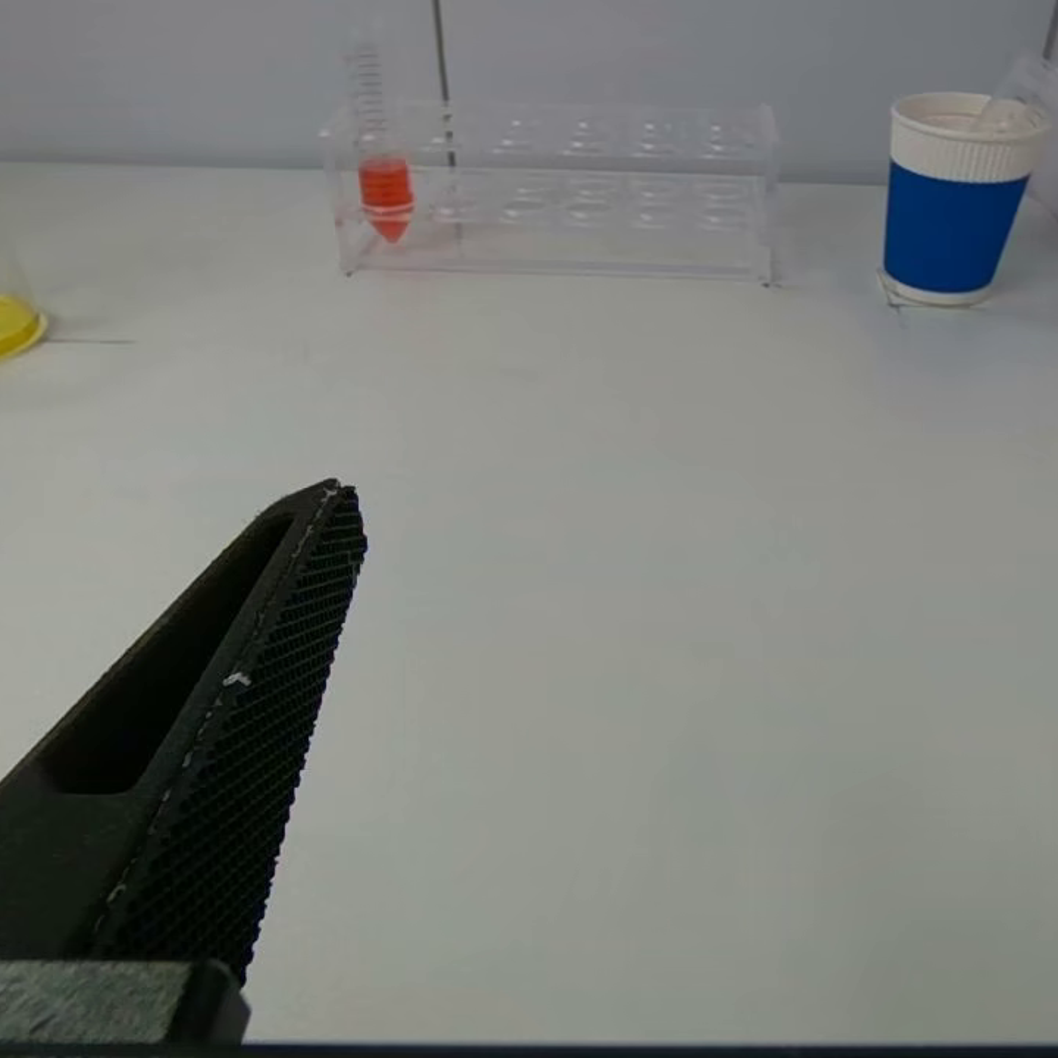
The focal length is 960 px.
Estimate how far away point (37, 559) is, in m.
0.331
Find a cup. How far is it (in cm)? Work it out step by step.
Position in the image: (957, 163)
Opposite edges: (959, 305), (972, 94)
Apparent size = sqrt((972 - 959)^2 + (305 - 94)^2) = 211 px
True size: about 10.9 cm
Depth = focal length * true size / apparent size = 960 * 10.9 / 211 = 49.6 cm
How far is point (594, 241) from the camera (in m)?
0.547
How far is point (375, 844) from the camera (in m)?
0.246
